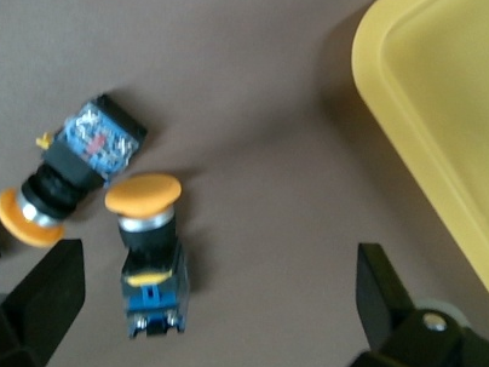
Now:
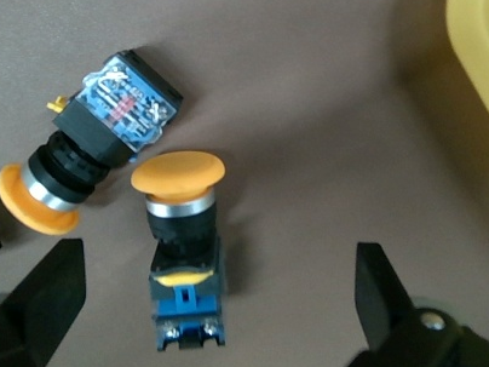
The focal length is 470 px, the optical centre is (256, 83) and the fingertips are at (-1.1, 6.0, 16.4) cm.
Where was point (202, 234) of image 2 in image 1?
[163, 242]
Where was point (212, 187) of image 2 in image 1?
[171, 204]
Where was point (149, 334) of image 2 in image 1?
[122, 325]
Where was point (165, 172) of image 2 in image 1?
[132, 195]
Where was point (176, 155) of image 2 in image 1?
[141, 179]
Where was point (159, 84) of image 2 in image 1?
[126, 123]
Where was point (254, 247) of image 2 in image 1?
[210, 251]
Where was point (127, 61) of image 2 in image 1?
[99, 106]
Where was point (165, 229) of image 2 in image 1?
[133, 240]
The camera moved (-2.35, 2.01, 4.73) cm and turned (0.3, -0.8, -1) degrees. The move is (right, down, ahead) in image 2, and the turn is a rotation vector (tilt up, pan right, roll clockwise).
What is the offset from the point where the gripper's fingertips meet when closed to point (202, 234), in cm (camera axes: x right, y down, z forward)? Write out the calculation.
Same point in image 1: (163, 242)
Lens distortion: small
Without the rotation = (163, 242) rotated by (-0.3, 0.8, 1) degrees = (167, 243)
Disparity in x = 167 - 202 = -35 px
Pixels from centre = 167 - 256 = -89 px
Depth = (focal length * move right - pixels from centre * move ahead) / disparity = (470 * (-2.35) - (-89) * 4.73) / (-35) = (-1104.5 - (-420.97)) / (-35) = -683.53 / (-35) = 19.5 cm
Right of the camera = (x - centre x) * depth / focal length = (202 - 256) * 19.5 / 470 = -2.2 cm
Down from the camera = (y - centre y) * depth / focal length = (234 - 83) * 19.5 / 470 = 6.3 cm
Offset = (right, down, depth) - fingertips = (-2.2, 6.3, 19.5) - (-1.1, 6.0, 16.4) = (-1.1, 0.3, 3.1) cm
Between the fingers? no
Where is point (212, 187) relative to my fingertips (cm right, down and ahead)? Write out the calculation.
Same point in image 1: (171, 204)
Lens distortion: small
Without the rotation = (171, 204) rotated by (-0.3, 0.8, 1) degrees = (176, 205)
Disparity in x = 176 - 212 = -36 px
Pixels from centre = 176 - 256 = -80 px
Depth = (focal length * move right - pixels from centre * move ahead) / disparity = (470 * (-2.35) - (-80) * 4.73) / (-36) = (-1104.5 - (-378.4)) / (-36) = -726.1 / (-36) = 20.2 cm
Right of the camera = (x - centre x) * depth / focal length = (212 - 256) * 20.2 / 470 = -1.9 cm
Down from the camera = (y - centre y) * depth / focal length = (187 - 83) * 20.2 / 470 = 4.5 cm
Offset = (right, down, depth) - fingertips = (-1.9, 4.5, 20.2) - (-1.1, 6.0, 16.4) = (-0.8, -1.5, 3.8) cm
Between the fingers? no
